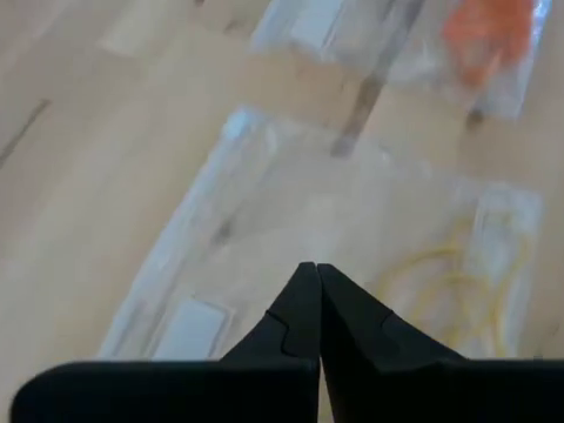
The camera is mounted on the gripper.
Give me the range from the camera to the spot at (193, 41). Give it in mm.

222

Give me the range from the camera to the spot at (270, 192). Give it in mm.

182

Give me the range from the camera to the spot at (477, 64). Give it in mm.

199

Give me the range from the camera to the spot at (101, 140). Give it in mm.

202

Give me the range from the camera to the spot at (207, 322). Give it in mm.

162

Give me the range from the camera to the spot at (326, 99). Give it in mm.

199

